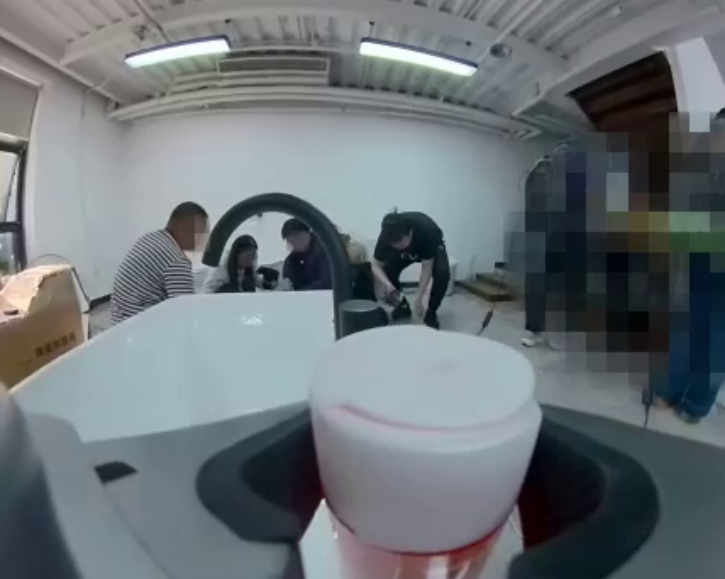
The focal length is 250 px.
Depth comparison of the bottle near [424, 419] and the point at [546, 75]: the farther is the point at [546, 75].
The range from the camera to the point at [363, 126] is 3.19m.
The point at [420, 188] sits 3.45m from the camera.
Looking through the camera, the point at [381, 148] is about 3.28m away.
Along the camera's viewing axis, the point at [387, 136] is 3.25m out.
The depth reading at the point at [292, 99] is 2.74m.
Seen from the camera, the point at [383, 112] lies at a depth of 3.08m.
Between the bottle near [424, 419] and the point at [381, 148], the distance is 3.79m.
